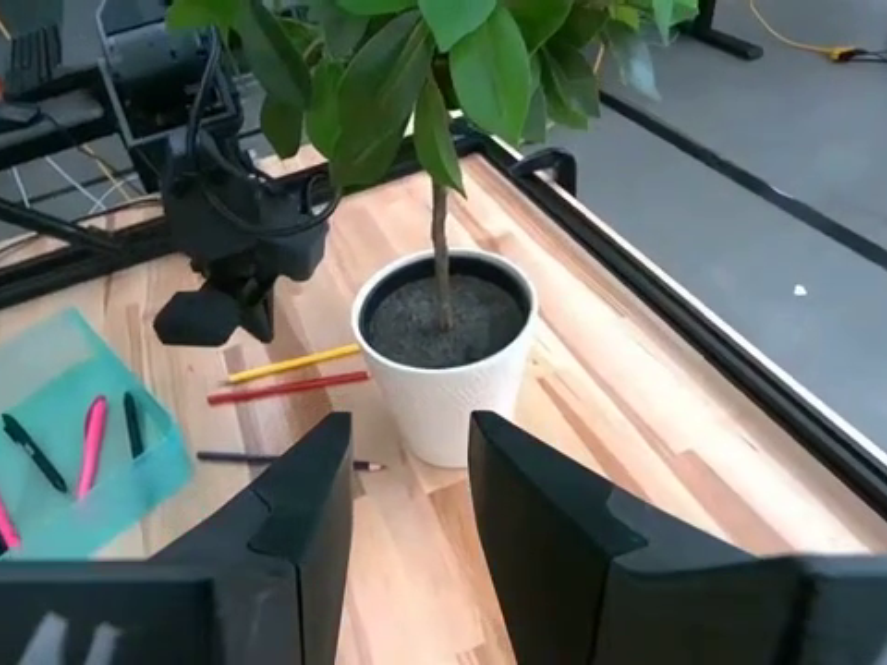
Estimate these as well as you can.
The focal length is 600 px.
The along-axis distance from the fingertips to the plant pot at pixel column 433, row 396 works out to 10.6 in.
To grasp the plant pot, the jaws have to slide right.
